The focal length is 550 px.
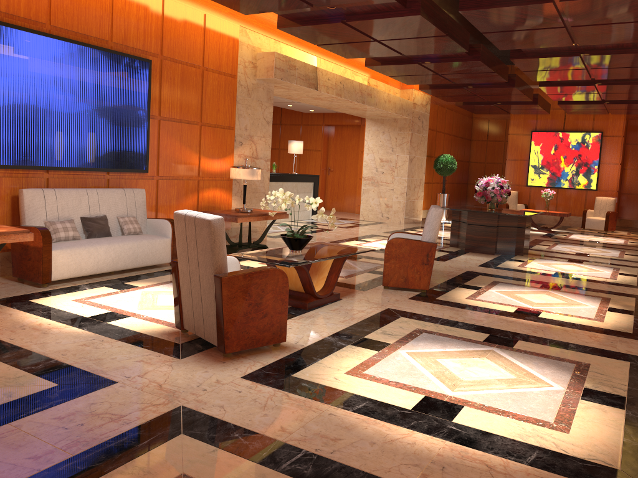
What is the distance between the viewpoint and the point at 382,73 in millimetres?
10999

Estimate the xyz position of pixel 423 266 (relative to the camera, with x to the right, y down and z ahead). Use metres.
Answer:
(1.16, 0.54, 6.11)

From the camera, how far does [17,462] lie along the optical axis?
7.70ft

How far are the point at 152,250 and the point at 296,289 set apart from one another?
6.93 ft

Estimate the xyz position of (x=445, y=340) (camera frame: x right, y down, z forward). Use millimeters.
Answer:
(1015, 992, 4443)

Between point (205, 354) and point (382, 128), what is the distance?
1164cm

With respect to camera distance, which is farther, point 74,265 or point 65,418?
point 74,265

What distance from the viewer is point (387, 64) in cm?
1018

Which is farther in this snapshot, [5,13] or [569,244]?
[569,244]

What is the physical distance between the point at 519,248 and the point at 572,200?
27.1 ft

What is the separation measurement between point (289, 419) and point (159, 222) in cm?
447

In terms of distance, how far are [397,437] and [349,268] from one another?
4.69m

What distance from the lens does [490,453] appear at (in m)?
2.66

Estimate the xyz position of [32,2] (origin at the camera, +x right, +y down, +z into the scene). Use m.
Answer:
(-2.99, -2.24, 5.75)

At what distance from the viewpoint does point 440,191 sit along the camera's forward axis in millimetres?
17864

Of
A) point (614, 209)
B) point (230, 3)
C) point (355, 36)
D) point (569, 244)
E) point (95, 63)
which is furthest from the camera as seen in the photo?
point (614, 209)

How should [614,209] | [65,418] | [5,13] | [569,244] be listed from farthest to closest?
[614,209] > [569,244] > [5,13] > [65,418]

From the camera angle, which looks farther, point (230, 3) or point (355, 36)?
point (355, 36)

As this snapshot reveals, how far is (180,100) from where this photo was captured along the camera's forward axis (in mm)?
7678

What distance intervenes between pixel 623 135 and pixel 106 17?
48.9ft

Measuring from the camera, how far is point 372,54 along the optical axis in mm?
9297

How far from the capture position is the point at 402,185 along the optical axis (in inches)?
570

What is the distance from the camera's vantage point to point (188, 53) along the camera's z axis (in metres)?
7.72
